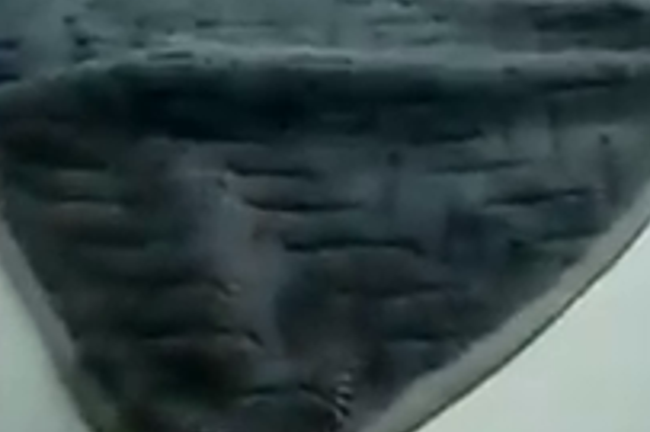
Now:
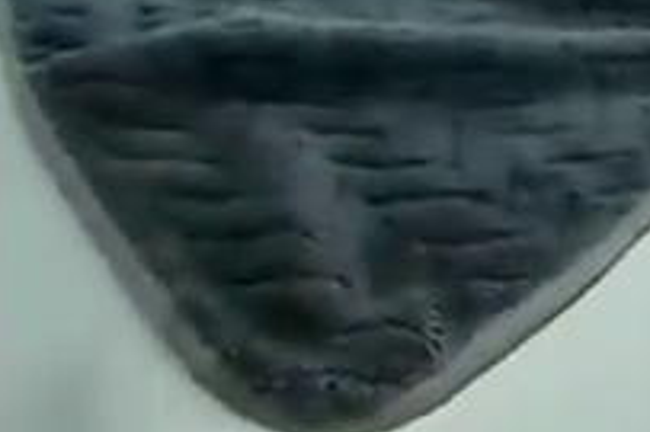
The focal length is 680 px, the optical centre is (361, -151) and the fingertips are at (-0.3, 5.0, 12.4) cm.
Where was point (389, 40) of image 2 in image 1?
[322, 70]
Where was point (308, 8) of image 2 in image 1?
[246, 34]
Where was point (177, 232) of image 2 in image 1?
[91, 280]
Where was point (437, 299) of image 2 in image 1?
[353, 359]
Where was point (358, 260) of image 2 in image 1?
[271, 315]
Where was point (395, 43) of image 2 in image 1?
[329, 73]
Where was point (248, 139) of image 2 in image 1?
[167, 181]
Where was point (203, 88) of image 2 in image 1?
[130, 124]
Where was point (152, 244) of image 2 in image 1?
[66, 293]
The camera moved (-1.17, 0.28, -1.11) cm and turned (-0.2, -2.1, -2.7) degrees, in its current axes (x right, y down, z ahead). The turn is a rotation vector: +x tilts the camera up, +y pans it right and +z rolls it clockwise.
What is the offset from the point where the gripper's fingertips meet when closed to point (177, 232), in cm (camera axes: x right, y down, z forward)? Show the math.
Same point in image 1: (91, 280)
Lens distortion: too large to triangulate
Depth by eye ≈ 14.7 cm
Right of the camera ≈ -4.6 cm
Down from the camera ≈ 9.6 cm
Offset = (right, down, depth) − fingertips = (-4.6, 9.6, 14.7) − (-0.3, 5.0, 12.4) = (-4.3, 4.6, 2.3) cm
Is that point where the fingertips would close? no
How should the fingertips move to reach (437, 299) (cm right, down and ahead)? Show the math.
Same point in image 1: (353, 359)
Lens distortion: too large to triangulate
Depth by eye ≈ 13.0 cm
Right of the camera ≈ 1.7 cm
Down from the camera ≈ 10.3 cm
Offset = (right, down, depth) − fingertips = (1.7, 10.3, 13.0) − (-0.3, 5.0, 12.4) = (2.0, 5.3, 0.6) cm
Is that point where the fingertips would close? no
